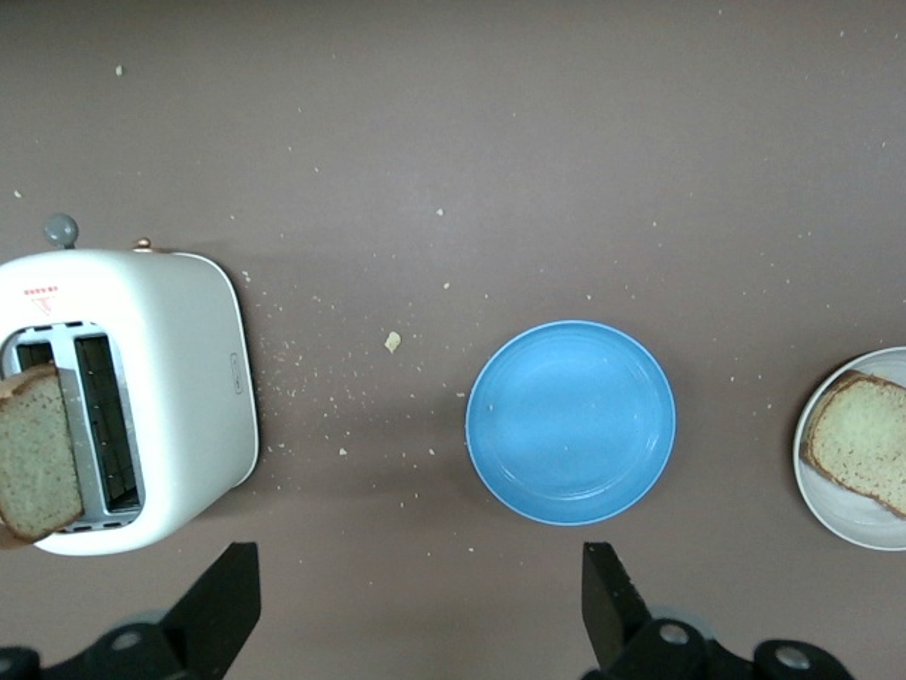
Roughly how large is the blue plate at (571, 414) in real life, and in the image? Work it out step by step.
Physical span ≈ 19.8 cm
Edge pixels: (466, 422), (674, 422)
Span in the image = 674 - 466 = 208 px
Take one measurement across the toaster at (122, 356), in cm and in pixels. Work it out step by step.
Physical span ≈ 21.2 cm
Edge pixels: (105, 250), (154, 542)
Span in the image = √((154 - 105)² + (542 - 250)²) = 296 px
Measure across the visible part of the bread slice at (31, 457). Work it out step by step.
Physical span ≈ 10.8 cm
Edge pixels: (16, 375), (46, 535)
Span in the image = √((46 - 16)² + (535 - 375)²) = 163 px
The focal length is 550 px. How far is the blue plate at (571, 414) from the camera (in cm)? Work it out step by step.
Depth = focal length × physical span / span in the image = 550 × 19.8 / 208 = 52.4 cm
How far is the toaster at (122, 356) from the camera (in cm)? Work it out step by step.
Depth = focal length × physical span / span in the image = 550 × 21.2 / 296 = 39.4 cm
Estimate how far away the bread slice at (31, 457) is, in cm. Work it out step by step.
Depth = focal length × physical span / span in the image = 550 × 10.8 / 163 = 36.4 cm
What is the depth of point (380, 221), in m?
0.525
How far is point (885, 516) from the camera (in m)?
0.534
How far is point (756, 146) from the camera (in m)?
0.510
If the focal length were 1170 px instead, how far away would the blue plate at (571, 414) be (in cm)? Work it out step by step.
Depth = focal length × physical span / span in the image = 1170 × 19.8 / 208 = 111.4 cm
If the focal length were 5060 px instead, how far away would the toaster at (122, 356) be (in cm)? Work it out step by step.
Depth = focal length × physical span / span in the image = 5060 × 21.2 / 296 = 362.4 cm
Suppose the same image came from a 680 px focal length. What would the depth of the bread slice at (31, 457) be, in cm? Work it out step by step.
Depth = focal length × physical span / span in the image = 680 × 10.8 / 163 = 45.1 cm
